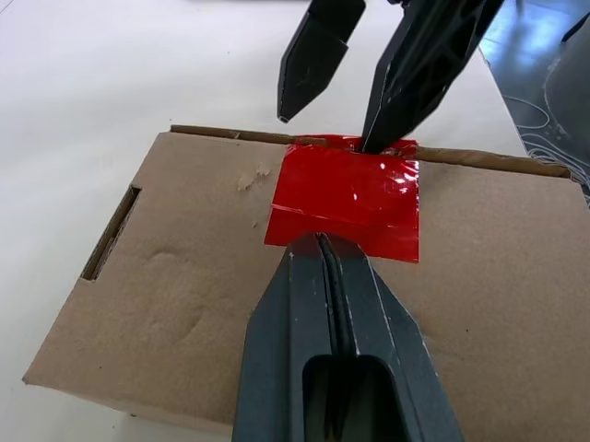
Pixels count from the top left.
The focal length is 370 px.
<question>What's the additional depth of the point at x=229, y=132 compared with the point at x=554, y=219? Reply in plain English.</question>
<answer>3.1 centimeters more distance.</answer>
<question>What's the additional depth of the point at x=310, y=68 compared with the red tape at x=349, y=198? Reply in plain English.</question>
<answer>5.4 centimeters more distance.</answer>
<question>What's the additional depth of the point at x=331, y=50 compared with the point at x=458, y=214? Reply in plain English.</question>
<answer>5.7 centimeters more distance.</answer>
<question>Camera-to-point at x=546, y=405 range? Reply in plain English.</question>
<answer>I'd say 7.9 centimeters.</answer>
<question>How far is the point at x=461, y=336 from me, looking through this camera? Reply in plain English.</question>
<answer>9.0 centimeters.</answer>
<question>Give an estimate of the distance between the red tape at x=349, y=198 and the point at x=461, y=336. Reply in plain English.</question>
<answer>I'd say 5.1 centimeters.</answer>
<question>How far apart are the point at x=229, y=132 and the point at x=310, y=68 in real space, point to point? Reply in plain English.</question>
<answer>Close to 6.0 centimeters.</answer>
